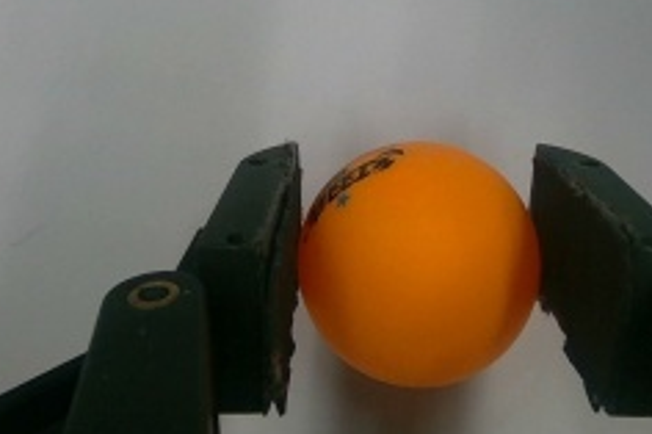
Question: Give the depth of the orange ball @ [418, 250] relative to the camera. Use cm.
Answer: 7.4 cm

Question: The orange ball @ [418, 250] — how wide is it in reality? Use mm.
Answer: 33 mm

